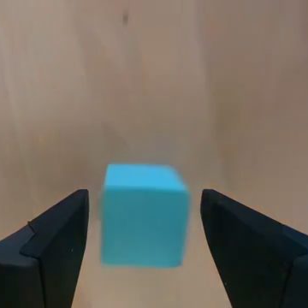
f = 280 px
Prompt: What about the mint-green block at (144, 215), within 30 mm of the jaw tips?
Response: yes

